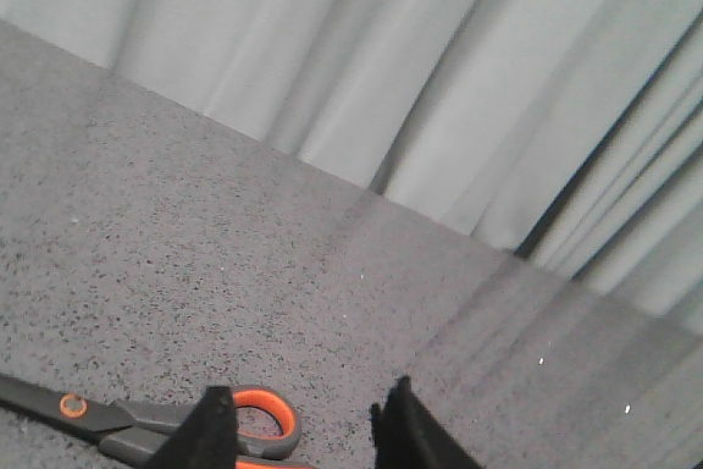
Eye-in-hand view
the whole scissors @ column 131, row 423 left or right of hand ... left
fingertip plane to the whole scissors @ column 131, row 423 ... 0.114 metres
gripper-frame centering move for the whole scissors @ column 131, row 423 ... 0.073 metres left, 0.079 metres down
